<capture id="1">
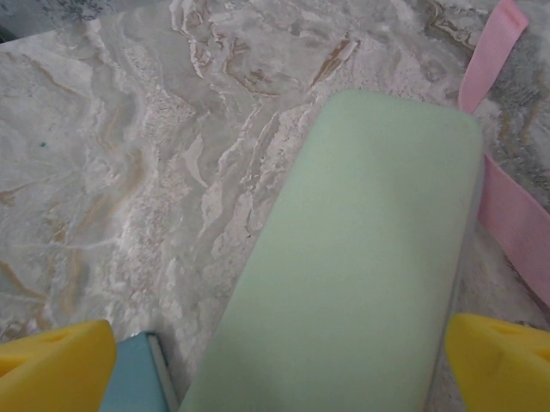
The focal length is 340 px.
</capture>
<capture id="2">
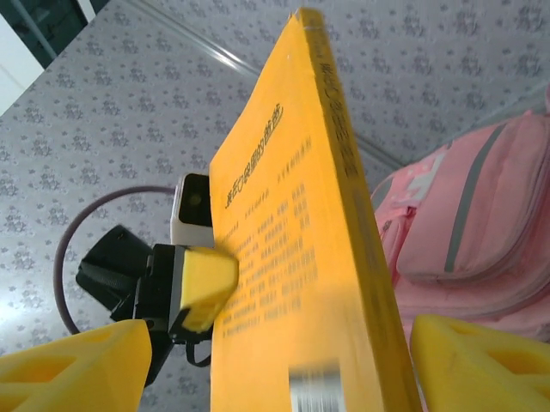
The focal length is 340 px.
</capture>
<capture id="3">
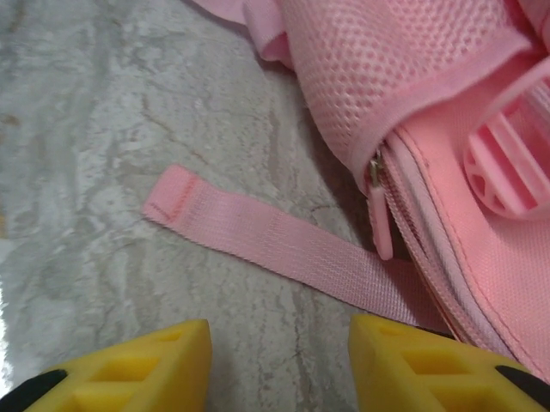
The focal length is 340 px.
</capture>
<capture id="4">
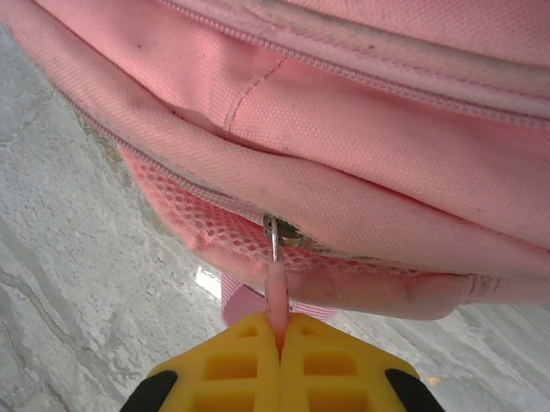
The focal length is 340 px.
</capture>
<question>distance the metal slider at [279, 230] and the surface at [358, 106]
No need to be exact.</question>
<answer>4 centimetres</answer>
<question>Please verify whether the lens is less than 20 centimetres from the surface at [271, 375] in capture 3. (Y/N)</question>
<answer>Y</answer>
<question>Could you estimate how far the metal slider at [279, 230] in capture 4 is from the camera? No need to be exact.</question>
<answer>9 centimetres</answer>
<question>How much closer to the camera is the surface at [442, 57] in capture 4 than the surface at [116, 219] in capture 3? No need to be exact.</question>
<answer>5 centimetres</answer>
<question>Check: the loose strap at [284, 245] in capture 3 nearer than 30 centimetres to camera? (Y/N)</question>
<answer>Y</answer>
